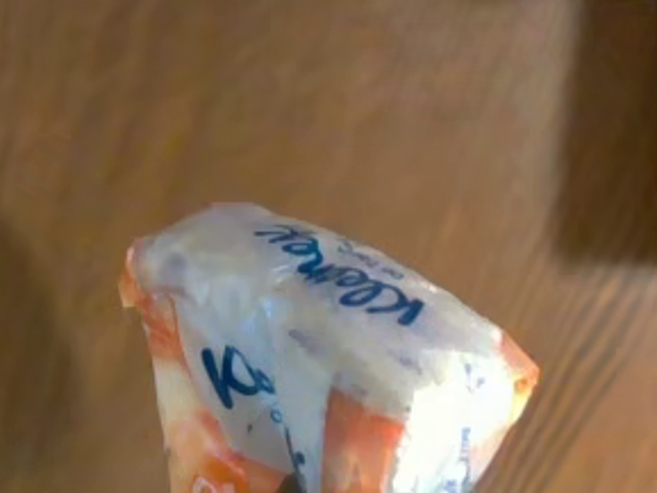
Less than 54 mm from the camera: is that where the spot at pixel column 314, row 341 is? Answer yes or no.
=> no
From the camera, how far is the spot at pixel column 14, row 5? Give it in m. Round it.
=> 0.17
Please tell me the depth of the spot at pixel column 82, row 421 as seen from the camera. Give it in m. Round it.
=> 0.19
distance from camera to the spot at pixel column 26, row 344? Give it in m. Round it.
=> 0.19
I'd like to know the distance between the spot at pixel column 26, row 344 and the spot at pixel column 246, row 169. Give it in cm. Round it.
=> 7
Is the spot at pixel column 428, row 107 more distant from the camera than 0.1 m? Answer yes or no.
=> yes
